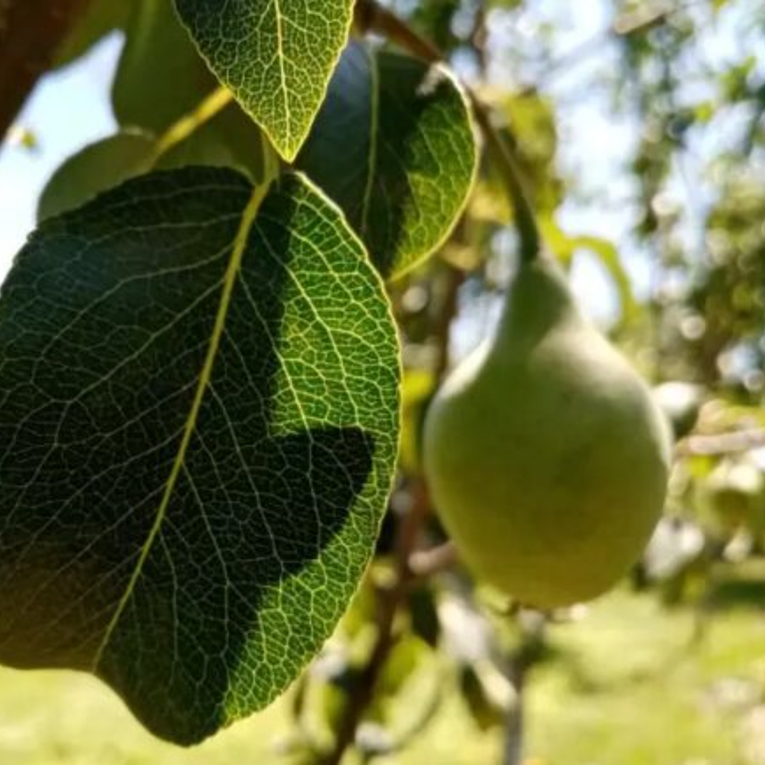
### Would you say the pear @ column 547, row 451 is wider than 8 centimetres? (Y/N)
N

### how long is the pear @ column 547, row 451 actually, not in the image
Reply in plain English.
around 5.7 centimetres

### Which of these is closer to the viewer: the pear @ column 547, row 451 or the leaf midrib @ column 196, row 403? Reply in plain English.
The nearer one is the leaf midrib.

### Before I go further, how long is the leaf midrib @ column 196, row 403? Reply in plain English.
Roughly 6.9 centimetres.

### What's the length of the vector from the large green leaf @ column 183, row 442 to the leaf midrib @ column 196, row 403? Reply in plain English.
They're about 0.5 centimetres apart.

